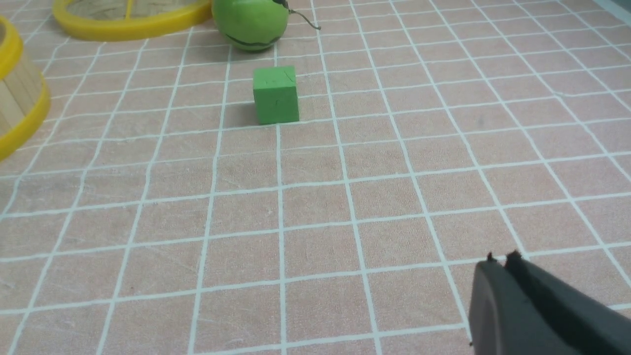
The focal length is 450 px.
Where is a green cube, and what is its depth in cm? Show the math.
Pixel: (275, 94)
Opposite edges: (273, 67), (278, 122)
Apparent size = √((278 - 273)² + (122 - 67)²) = 55 px
Real size ≈ 4.6 cm
Depth = focal length · real size / apparent size = 450 · 4.6 / 55 = 37.6 cm
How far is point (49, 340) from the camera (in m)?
0.241
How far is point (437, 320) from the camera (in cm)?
23.8
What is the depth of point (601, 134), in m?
0.341
